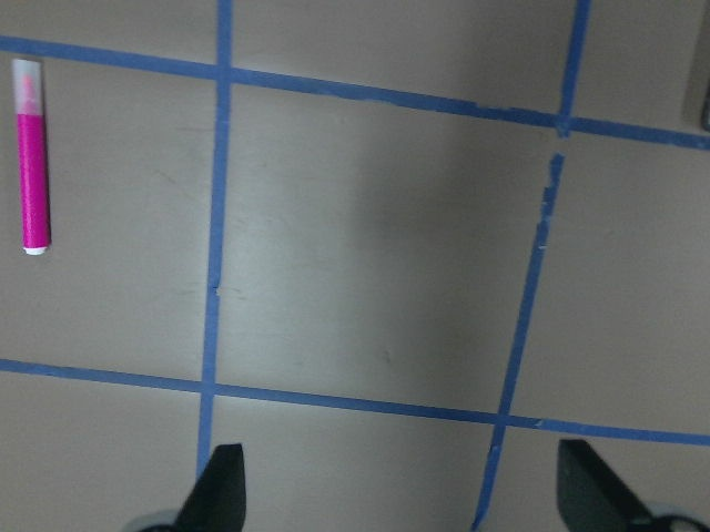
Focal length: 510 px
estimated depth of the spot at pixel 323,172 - 371 mm.
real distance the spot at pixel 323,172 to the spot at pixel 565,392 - 266 mm.
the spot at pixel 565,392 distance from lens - 424 mm.
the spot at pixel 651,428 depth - 436 mm.
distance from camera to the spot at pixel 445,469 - 439 mm.
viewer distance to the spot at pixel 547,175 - 377 mm.
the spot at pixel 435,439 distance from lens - 431 mm.
